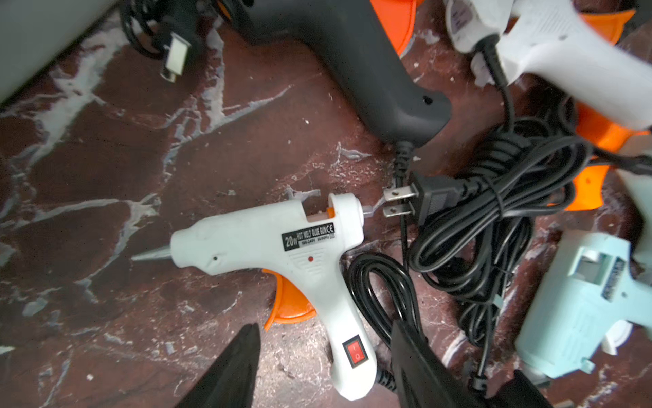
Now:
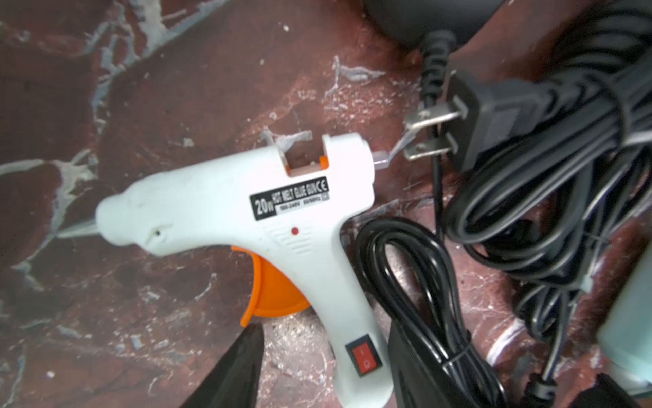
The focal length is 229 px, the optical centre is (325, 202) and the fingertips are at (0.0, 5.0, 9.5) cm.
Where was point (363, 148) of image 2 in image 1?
[357, 204]
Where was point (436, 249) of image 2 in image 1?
[404, 276]
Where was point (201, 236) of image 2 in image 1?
[246, 261]
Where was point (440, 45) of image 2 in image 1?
[404, 149]
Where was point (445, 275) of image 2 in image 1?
[410, 296]
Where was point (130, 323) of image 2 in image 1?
[167, 332]
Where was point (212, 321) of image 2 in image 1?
[234, 330]
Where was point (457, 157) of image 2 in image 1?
[415, 217]
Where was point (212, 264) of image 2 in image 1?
[239, 283]
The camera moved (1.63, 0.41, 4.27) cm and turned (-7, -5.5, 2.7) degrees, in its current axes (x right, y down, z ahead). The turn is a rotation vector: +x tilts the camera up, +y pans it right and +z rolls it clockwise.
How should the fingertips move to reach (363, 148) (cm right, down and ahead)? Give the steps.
Match in image 1: (357, 204)
Lens distortion: small, but non-square pixels can throw off triangulation
Depth by eye ≈ 8.6 cm
Right of the camera = (x - centre x) × depth / focal length = (363 - 325) × 8.6 / 229 = 1.4 cm
Down from the camera = (y - centre y) × depth / focal length = (148 - 202) × 8.6 / 229 = -2.0 cm
From the fingertips = (right, down, depth) - fingertips = (1.4, -2.0, 8.6) - (0.0, 5.0, 9.5) = (1.4, -7.0, -0.9) cm
If I closed now, would that point be between the fingertips? no
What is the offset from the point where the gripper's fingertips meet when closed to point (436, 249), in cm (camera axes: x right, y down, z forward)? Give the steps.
Match in image 1: (404, 276)
Lens distortion: small
Corrected for the turn = (404, 276) rotated by (7, 5.5, -2.7) degrees = (429, 244)
Shift in x = 429 - 436 = -7 px, too small to triangulate
Depth by eye ≈ 9.2 cm
Right of the camera = (x - centre x) × depth / focal length = (436 - 325) × 9.2 / 229 = 4.5 cm
Down from the camera = (y - centre y) × depth / focal length = (249 - 202) × 9.2 / 229 = 1.9 cm
From the fingertips = (right, down, depth) - fingertips = (4.5, 1.9, 9.2) - (0.0, 5.0, 9.5) = (4.5, -3.1, -0.3) cm
If I closed now, would that point be between the fingertips? no
